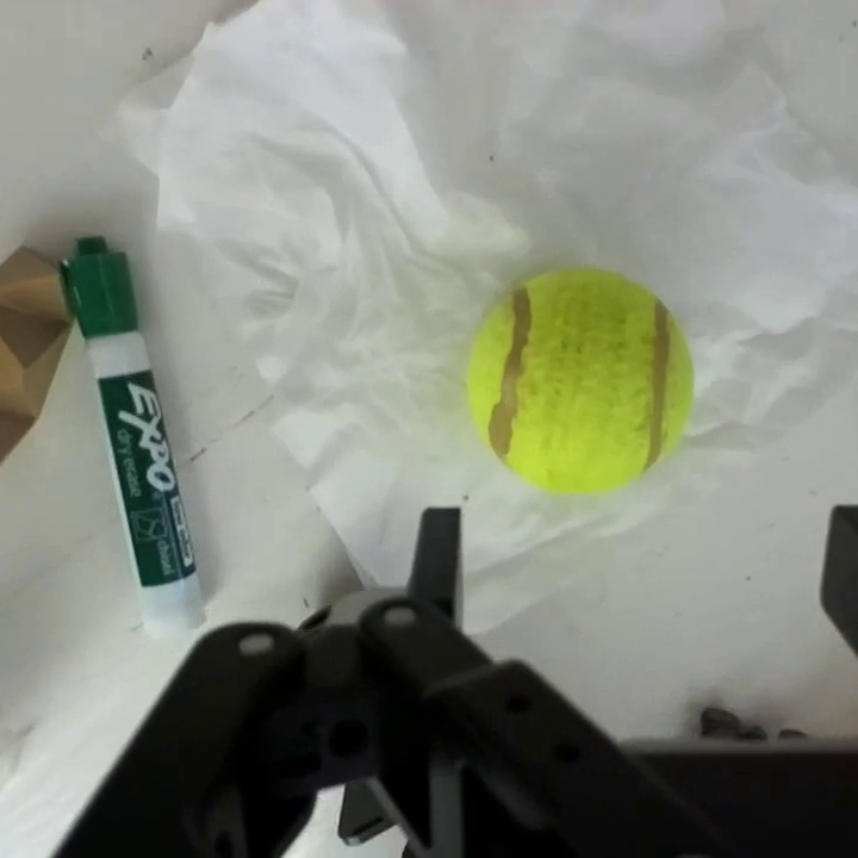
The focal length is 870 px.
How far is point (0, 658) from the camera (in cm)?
27.7
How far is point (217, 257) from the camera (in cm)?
25.6
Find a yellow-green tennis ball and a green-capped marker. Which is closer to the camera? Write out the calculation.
Yellow-green tennis ball: at (582, 379), depth ≈ 21.5 cm
Green-capped marker: at (99, 287), depth ≈ 24.4 cm
Compare the depths: 21.5 < 24.4
Closer: yellow-green tennis ball
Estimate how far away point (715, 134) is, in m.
0.260
